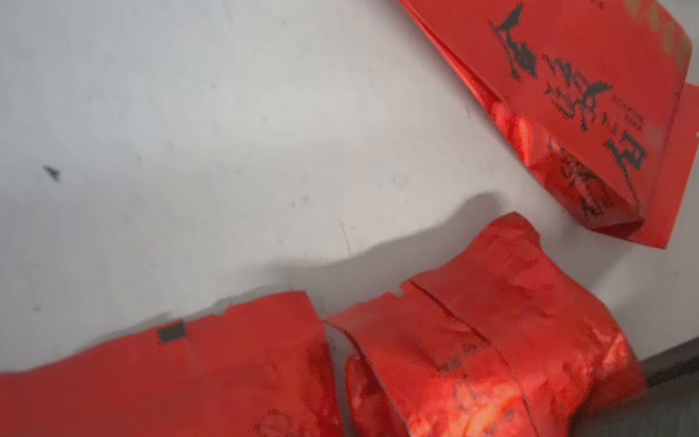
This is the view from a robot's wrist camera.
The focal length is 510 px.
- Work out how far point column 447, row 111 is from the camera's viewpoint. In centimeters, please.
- 12.2 centimeters
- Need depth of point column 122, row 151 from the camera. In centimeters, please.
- 9.4 centimeters
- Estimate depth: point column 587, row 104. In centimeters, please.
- 12.2 centimeters
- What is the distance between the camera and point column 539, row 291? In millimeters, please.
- 100 millimeters
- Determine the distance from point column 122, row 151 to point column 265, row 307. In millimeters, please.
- 34 millimeters
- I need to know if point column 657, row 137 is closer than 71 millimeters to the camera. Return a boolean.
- false
